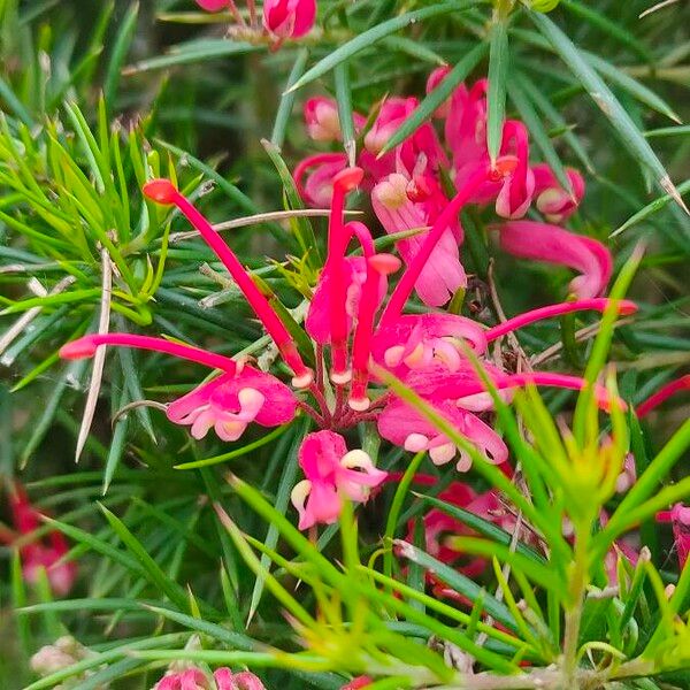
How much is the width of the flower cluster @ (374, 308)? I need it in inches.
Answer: I'd estimate 1.7 in.
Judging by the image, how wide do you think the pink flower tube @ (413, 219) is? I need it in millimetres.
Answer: 6 mm, roughly.
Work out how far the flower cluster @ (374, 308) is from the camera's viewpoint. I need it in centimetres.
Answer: Approximately 14.9 cm.
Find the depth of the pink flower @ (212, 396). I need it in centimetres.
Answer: About 15.4 cm from the camera.
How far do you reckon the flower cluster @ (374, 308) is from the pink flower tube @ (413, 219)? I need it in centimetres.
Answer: It comes to 2.2 cm.
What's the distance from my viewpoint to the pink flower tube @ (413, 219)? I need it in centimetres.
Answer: Close to 16.9 cm.
